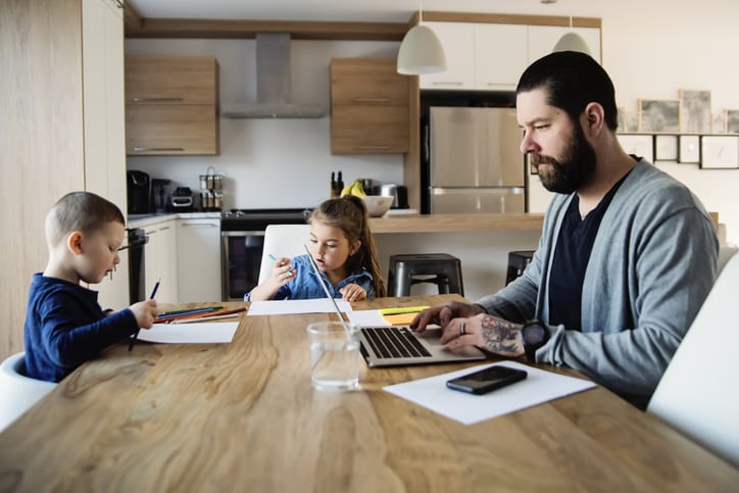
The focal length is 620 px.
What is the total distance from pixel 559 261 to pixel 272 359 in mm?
758

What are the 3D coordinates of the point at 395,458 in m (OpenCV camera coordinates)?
(0.03, 0.22, 0.66)

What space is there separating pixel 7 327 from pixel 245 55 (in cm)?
360

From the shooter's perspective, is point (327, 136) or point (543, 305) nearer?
point (543, 305)

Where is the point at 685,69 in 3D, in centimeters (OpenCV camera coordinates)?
(320, -179, 631)

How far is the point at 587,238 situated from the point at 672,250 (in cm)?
29

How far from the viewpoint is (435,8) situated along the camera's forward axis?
511 cm

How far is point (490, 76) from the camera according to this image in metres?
5.30

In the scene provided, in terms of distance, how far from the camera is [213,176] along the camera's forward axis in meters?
5.59

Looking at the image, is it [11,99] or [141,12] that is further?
[141,12]

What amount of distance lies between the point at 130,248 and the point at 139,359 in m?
2.51

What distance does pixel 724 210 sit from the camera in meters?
6.49

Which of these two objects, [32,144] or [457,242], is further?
[457,242]

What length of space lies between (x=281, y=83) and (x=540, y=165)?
169 inches

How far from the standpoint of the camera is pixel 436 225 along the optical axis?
3.38m

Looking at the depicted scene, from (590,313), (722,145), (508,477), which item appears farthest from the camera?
(722,145)

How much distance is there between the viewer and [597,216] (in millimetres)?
1401

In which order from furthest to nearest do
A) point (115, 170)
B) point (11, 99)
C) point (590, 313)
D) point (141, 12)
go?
point (141, 12) > point (115, 170) > point (11, 99) > point (590, 313)

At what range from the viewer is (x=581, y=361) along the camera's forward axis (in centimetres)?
104

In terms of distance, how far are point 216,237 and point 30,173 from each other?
229 cm

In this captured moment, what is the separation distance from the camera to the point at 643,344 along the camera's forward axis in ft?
3.37

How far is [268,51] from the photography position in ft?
17.7

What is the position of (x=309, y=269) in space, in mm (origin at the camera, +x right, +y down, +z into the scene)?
(-206, 81, 2154)
